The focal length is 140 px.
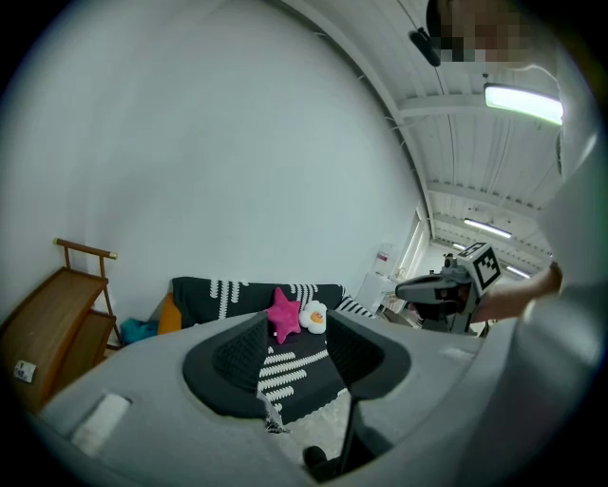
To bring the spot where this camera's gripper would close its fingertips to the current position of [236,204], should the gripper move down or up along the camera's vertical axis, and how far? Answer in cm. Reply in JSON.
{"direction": "up", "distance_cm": 25.6}

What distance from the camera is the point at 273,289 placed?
1034 mm

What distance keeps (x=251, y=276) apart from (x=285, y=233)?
385 mm

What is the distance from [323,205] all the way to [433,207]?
13.654ft

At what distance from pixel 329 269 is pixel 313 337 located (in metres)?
0.66

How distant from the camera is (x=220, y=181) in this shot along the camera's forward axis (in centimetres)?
68.0

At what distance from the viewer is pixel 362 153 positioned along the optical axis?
1232 mm

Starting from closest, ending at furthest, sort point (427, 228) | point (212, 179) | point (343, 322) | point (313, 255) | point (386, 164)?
1. point (343, 322)
2. point (212, 179)
3. point (313, 255)
4. point (386, 164)
5. point (427, 228)

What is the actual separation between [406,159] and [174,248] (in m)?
2.95

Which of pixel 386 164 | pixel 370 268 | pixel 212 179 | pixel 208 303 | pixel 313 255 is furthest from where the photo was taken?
pixel 370 268

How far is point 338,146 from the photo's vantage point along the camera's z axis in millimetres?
1049

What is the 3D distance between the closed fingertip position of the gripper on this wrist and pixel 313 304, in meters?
1.25

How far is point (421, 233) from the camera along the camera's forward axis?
4003mm

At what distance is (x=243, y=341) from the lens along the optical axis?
75 mm

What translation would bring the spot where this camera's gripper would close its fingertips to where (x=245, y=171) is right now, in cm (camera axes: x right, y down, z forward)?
(-33.5, -44.4, 63.0)

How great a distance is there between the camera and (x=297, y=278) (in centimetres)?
121.0

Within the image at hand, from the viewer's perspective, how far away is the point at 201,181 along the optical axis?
621 mm

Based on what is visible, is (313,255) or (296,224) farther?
(313,255)

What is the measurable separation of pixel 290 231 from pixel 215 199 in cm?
53.6

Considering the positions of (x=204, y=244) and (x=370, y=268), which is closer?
(x=204, y=244)

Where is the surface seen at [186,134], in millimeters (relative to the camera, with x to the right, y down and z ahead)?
(-572, -520, 492)

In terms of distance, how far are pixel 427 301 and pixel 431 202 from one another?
168.17 inches

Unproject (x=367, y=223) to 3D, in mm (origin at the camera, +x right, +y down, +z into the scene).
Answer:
(747, -203, 1594)

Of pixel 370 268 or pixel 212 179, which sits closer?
pixel 212 179

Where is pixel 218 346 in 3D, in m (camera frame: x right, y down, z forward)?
(-0.043, 0.054, 0.057)

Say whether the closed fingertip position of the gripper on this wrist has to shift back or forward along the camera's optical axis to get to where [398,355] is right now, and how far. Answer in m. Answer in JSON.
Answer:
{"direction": "back", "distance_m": 0.063}

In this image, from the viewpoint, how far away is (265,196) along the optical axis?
854 mm
